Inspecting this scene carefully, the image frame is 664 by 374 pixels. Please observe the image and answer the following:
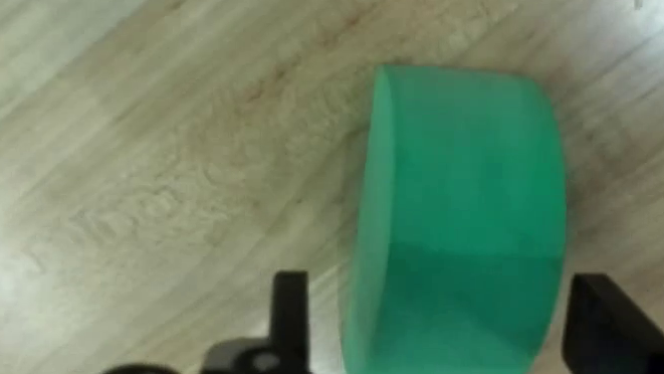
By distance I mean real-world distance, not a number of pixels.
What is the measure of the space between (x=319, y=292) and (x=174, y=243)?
0.141 feet

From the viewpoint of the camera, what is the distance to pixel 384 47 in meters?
0.19

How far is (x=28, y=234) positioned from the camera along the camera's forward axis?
200 mm

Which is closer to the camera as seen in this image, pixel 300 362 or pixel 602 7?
pixel 300 362

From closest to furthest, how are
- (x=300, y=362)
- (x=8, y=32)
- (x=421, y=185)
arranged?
(x=300, y=362) < (x=421, y=185) < (x=8, y=32)

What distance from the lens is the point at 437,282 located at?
0.15 meters

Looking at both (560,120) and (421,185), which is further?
(560,120)

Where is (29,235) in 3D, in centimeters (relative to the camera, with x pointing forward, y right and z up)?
(20.0, -8.3, -1.3)

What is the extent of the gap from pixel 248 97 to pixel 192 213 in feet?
0.12

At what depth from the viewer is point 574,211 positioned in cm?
19.9

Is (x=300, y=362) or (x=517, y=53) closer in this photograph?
(x=300, y=362)

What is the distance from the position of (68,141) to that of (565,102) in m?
0.13

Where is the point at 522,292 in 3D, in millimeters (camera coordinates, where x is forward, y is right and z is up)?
(151, 39, -22)

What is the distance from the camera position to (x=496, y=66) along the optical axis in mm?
192

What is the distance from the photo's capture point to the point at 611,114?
19.3 centimetres

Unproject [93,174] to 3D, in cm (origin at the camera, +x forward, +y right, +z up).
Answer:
(19.7, -6.4, 0.3)

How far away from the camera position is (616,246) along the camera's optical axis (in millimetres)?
202

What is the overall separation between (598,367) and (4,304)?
6.19 inches

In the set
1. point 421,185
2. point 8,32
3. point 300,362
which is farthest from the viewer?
point 8,32

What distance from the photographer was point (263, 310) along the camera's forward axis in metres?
0.21

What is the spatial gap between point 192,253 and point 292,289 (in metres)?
0.06

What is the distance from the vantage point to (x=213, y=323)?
208mm

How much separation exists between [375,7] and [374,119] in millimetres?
28
